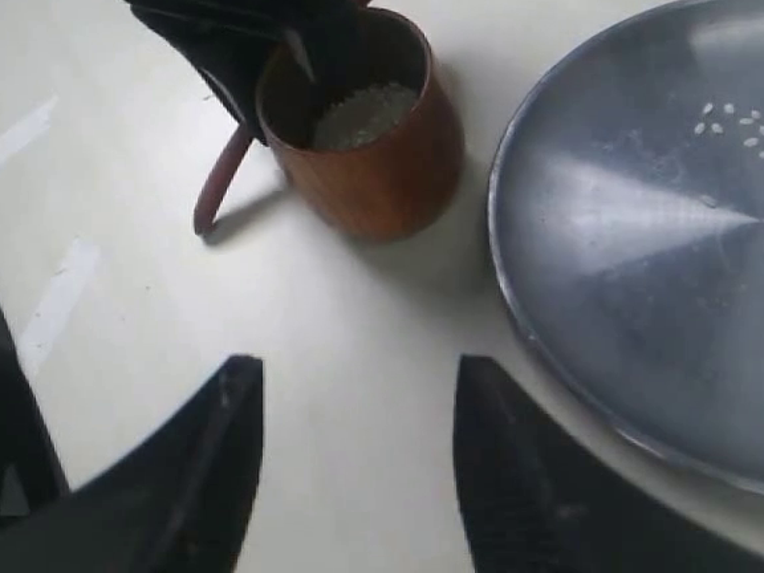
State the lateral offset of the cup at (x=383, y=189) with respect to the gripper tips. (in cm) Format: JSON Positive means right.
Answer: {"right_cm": 0.9}
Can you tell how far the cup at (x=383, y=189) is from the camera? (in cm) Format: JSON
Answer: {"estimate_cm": 23.6}
